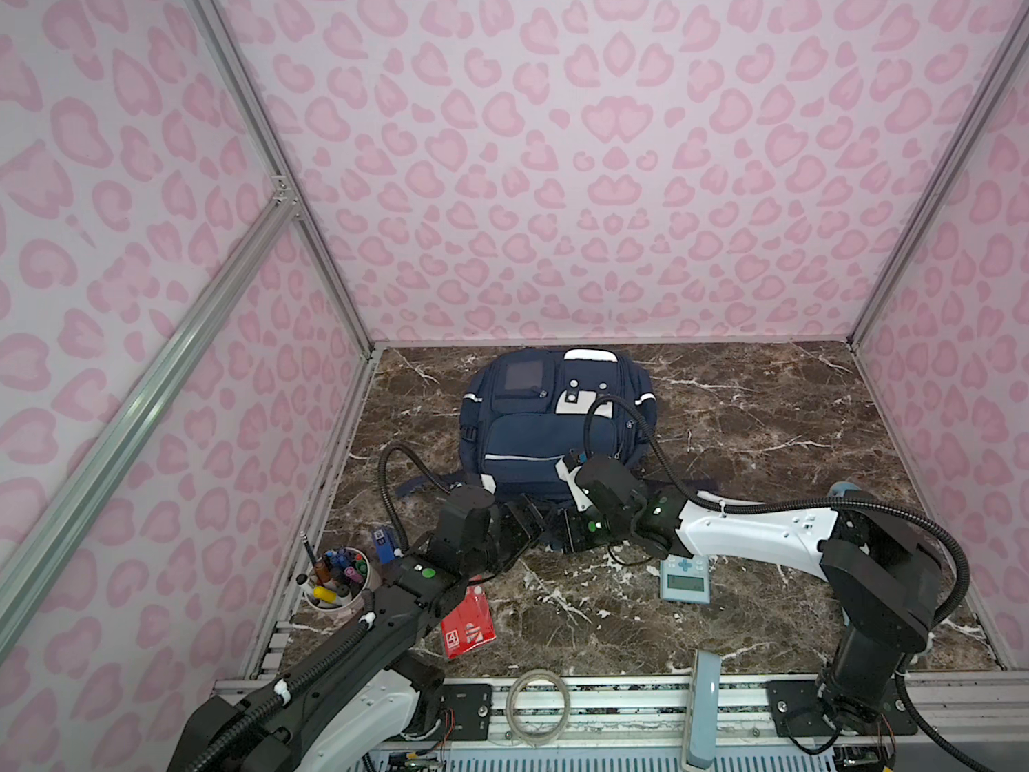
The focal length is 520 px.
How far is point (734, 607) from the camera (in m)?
0.847
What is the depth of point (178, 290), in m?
0.725
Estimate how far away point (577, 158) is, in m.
0.941
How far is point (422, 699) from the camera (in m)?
0.647
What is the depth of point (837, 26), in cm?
78.8
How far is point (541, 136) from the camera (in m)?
0.914
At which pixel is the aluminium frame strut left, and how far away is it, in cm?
(149, 389), 63.9 cm
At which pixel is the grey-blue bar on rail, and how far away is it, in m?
(708, 664), 0.756 m
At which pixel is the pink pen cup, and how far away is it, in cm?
(331, 573), 74.4 cm
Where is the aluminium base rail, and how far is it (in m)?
(604, 709), 0.758 m
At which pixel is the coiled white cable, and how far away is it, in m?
(545, 673), 0.767 m
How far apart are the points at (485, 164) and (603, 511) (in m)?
0.662
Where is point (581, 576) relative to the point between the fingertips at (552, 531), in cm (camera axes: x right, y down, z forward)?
4.8, 8.9, 4.0
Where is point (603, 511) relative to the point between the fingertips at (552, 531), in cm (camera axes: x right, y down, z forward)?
7.8, -7.0, -15.2
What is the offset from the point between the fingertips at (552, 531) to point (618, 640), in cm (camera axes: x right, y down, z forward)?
10.6, 16.4, -2.7
